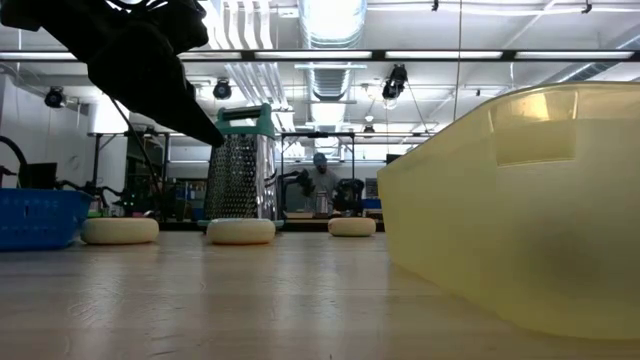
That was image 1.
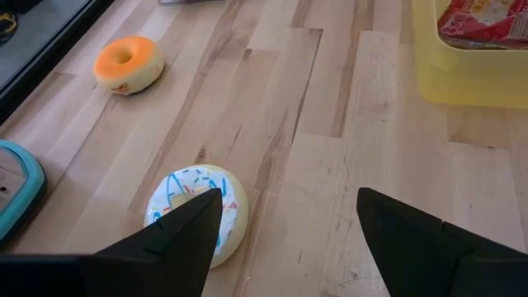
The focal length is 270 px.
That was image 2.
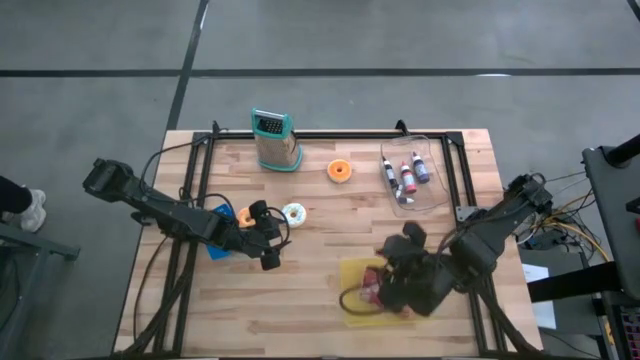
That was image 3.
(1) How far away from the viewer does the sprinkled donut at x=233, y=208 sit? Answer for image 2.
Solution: 0.196m
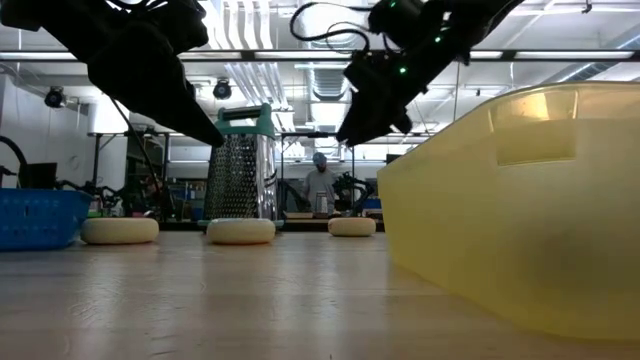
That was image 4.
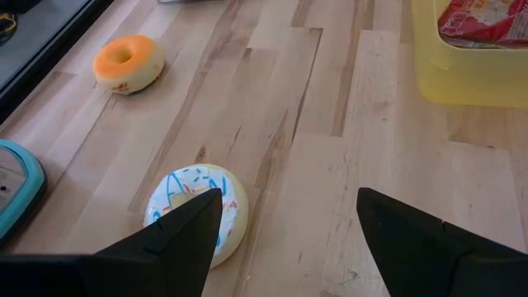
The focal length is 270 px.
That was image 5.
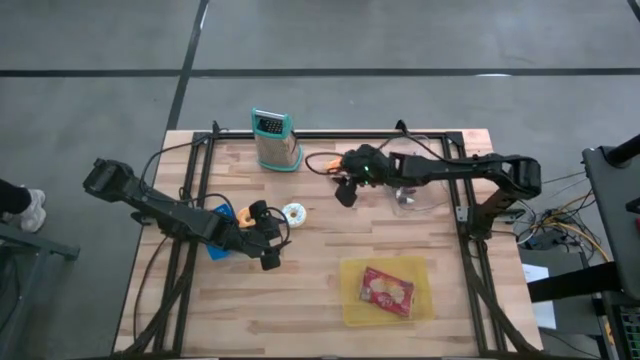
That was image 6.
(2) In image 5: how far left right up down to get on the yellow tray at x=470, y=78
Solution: 0.152m to the right, 0.037m up
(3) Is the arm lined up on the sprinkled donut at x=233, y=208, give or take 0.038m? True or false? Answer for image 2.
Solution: false
